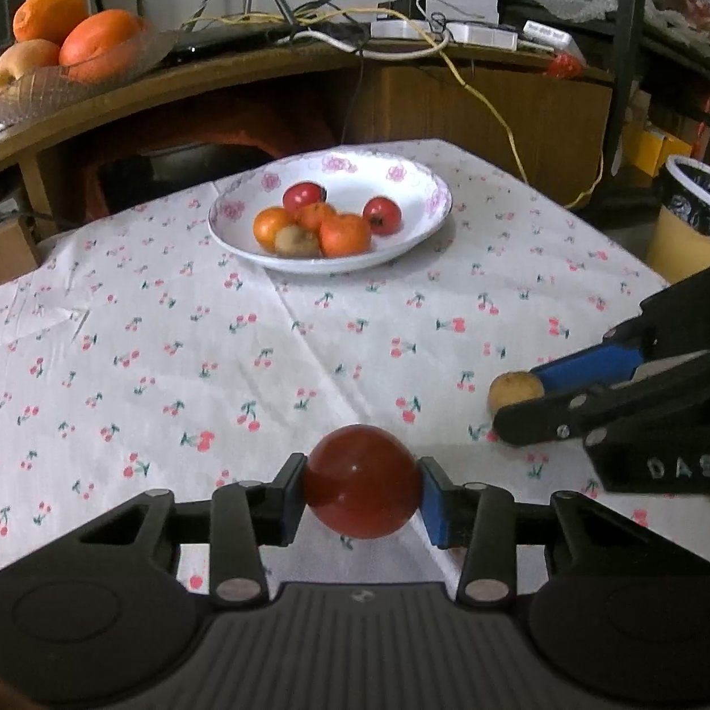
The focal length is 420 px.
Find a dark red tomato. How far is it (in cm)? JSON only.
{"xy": [361, 480], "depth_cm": 12.7}
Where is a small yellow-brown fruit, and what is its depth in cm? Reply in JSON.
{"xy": [515, 390], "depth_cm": 17.2}
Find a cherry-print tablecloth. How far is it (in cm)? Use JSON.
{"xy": [188, 336], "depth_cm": 25.2}
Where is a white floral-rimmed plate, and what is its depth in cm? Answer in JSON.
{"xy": [415, 185], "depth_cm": 33.0}
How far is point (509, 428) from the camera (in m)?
0.164
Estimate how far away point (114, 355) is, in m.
0.241
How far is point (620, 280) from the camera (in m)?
0.274
